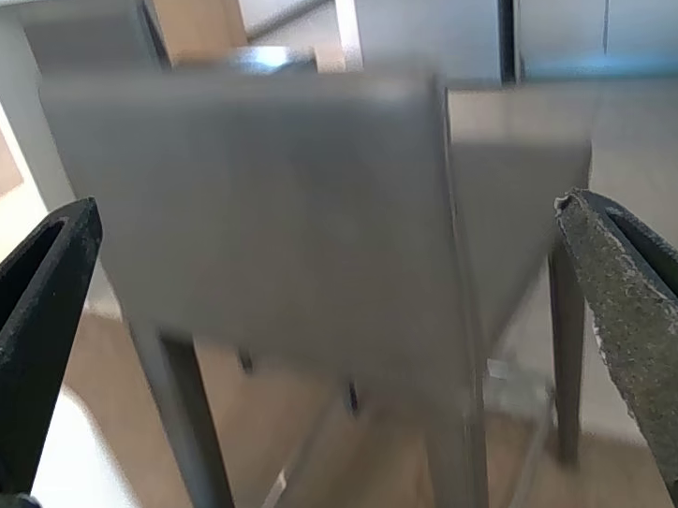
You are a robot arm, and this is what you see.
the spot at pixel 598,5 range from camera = 2.2 metres
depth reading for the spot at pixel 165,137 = 0.4 metres
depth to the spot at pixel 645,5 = 2.2 metres
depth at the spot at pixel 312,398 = 1.2 metres
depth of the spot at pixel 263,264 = 0.5 metres
